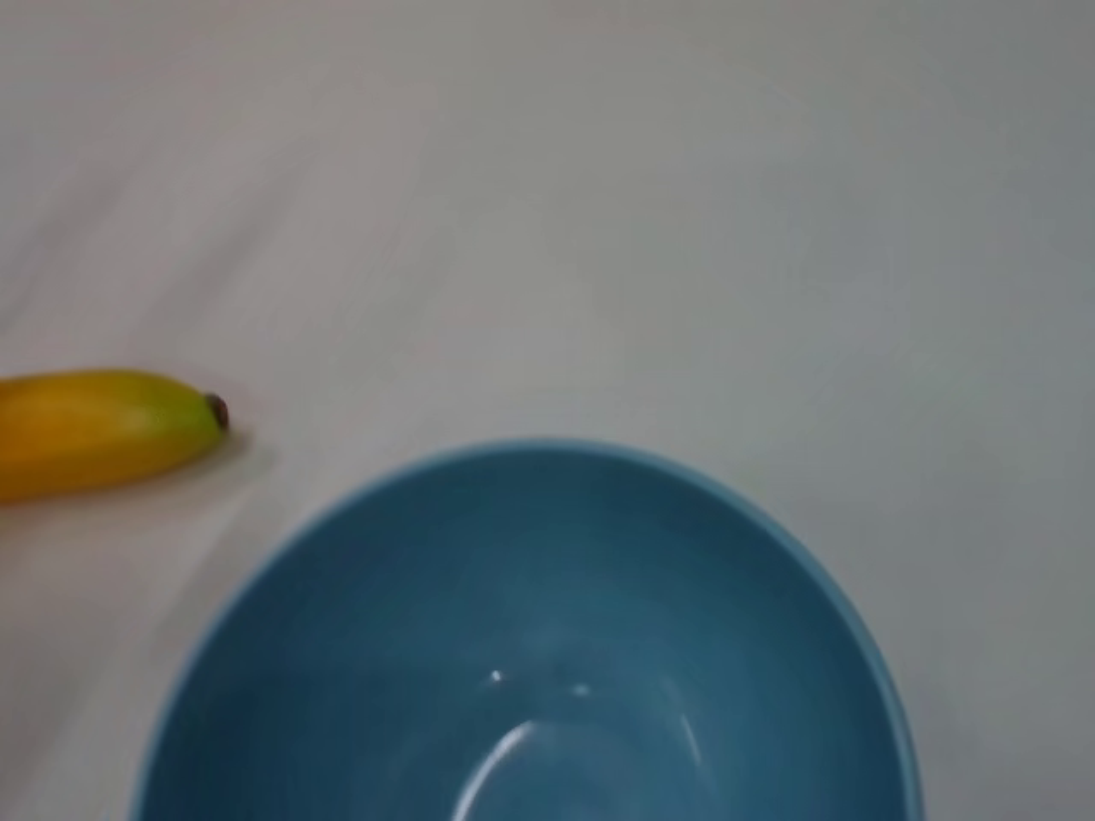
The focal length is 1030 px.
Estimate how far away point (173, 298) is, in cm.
37.6
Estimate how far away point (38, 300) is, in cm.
39.1
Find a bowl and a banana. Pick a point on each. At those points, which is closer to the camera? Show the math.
Bowl: at (531, 631), depth ≈ 26.2 cm
Banana: at (77, 428), depth ≈ 31.0 cm
Depths: 26.2 < 31.0
Closer: bowl
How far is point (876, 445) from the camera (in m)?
0.283
